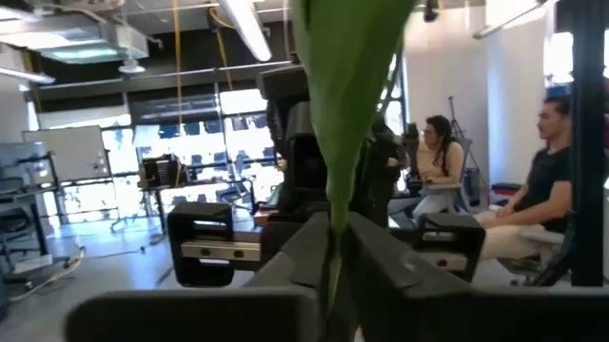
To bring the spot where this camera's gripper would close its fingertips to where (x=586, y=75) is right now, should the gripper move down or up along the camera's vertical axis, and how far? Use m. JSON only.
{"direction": "up", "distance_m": 0.177}

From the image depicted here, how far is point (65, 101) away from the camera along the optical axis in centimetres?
433.3

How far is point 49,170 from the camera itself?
11.331ft

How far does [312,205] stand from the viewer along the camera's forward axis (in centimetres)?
19.7

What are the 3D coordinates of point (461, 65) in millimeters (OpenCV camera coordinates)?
(2080, -1468, 4115)

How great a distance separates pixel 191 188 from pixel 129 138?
1135mm

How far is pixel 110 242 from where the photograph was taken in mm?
4327

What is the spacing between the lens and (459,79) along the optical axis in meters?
4.131

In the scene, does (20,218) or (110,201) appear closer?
(20,218)

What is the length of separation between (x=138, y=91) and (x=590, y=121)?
4.955 metres

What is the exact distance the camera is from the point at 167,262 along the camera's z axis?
351.0 cm

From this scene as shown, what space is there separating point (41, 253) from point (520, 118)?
6.090m

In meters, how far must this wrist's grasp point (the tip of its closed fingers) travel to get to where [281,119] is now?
0.149

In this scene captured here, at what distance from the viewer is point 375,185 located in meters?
0.194

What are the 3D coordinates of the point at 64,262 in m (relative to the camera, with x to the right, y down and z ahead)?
(-2.813, 1.028, 3.521)

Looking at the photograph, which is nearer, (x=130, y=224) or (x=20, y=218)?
(x=20, y=218)

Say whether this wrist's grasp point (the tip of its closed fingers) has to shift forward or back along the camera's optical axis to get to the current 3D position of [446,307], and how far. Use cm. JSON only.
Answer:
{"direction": "back", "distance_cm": 6.7}

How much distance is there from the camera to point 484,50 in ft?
13.327

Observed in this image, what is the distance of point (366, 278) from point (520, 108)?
465.0cm

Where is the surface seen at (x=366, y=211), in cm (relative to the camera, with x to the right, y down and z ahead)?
(3.7, 2.3, 19.1)

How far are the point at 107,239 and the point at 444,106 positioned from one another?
511.9 centimetres

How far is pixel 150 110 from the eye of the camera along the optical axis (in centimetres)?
438.9

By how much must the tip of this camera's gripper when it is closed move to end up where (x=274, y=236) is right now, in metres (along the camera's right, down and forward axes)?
(-0.029, 0.017, 0.070)

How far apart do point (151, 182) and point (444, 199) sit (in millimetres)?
3332

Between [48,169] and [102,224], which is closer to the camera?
[48,169]
